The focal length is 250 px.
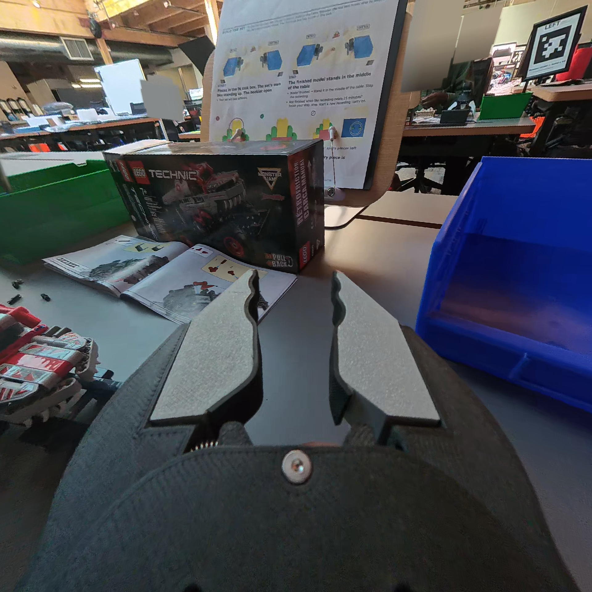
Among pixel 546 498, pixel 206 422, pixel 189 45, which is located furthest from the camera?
pixel 189 45

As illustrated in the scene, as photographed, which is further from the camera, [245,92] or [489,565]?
[245,92]

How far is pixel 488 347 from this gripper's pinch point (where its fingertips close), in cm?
13.8

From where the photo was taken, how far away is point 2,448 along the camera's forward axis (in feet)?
0.594

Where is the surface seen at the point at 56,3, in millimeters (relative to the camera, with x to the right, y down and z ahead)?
(-4692, -5733, 4874)

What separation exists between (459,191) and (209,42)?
1.957 m

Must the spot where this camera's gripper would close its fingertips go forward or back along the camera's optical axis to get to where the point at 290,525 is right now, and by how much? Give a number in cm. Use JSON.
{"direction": "back", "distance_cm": 11.1}

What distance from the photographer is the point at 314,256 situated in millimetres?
361

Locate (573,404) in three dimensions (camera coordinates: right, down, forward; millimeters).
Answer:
(182, 71, 162)

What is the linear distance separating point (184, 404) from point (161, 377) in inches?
0.51

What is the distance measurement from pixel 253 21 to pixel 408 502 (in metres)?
0.578

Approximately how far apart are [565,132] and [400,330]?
2245 millimetres

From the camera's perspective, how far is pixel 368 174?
345mm

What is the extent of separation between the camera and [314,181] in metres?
0.305

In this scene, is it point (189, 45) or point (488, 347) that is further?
point (189, 45)

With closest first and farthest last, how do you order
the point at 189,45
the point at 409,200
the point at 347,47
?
1. the point at 347,47
2. the point at 409,200
3. the point at 189,45

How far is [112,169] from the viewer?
39.5 centimetres

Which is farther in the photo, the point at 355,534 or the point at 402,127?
the point at 402,127

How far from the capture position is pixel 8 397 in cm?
13.3

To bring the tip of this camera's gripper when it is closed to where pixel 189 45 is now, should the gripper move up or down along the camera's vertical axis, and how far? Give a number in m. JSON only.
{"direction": "up", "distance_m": 1.623}

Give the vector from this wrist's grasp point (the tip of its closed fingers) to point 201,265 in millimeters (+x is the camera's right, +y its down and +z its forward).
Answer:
(-131, -28, 192)

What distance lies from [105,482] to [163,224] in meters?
0.417

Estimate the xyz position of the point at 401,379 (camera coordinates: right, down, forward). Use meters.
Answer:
(0.031, 0.024, 0.073)

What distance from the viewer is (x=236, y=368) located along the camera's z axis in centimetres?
7.5

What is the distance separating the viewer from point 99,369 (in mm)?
221

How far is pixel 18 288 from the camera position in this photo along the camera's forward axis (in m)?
0.358

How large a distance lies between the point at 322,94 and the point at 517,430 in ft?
1.426
